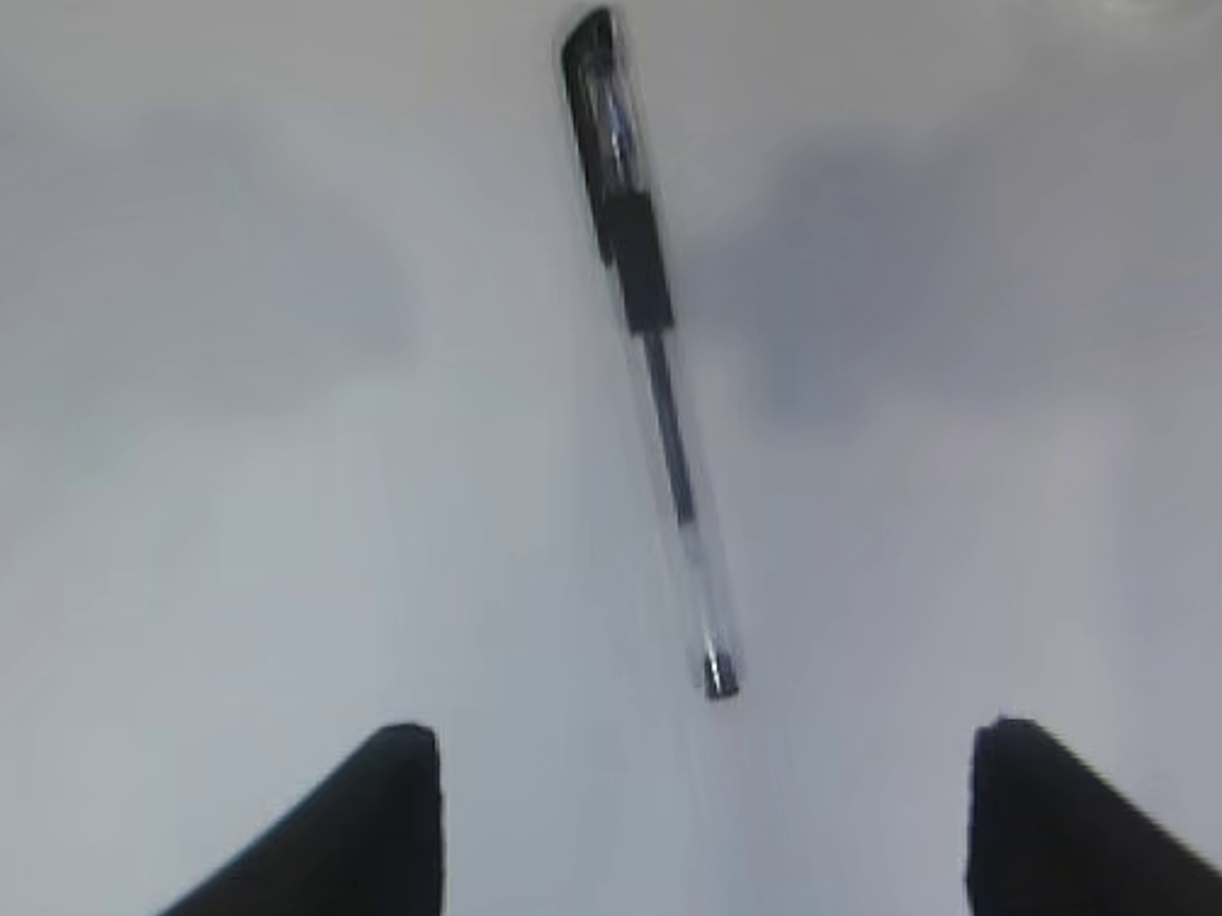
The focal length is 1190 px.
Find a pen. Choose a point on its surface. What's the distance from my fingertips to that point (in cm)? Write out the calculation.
Where the fingertips would meet: at (709, 807), depth ≈ 12.0 cm
Pen: at (606, 125), depth ≈ 26.3 cm
Forward = object depth - fingertip depth = 26.3 - 12.0 = 14.3 cm
Right of the fingertips ≈ -2.0 cm
Down from the fingertips ≈ -11.2 cm
Distance = sqrt(forward^2 + right^2 + down^2) = sqrt(14.3^2 + (-2.0)^2 + (-11.2)^2) = 18.3 cm
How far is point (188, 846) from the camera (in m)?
0.263
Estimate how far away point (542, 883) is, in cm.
27.5
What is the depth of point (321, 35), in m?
0.258
